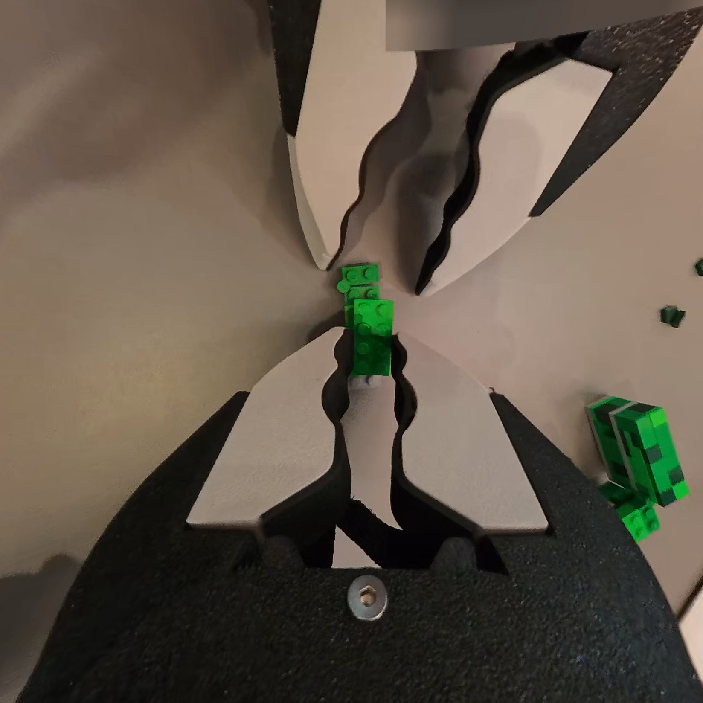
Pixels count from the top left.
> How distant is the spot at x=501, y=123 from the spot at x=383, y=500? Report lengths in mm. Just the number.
168
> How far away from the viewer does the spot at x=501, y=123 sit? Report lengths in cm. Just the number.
9.6
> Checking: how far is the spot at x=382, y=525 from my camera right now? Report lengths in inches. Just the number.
7.1
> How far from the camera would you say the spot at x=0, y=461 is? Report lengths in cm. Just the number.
15.2
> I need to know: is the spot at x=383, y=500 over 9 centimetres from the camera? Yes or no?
Yes
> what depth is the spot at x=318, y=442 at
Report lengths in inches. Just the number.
3.1
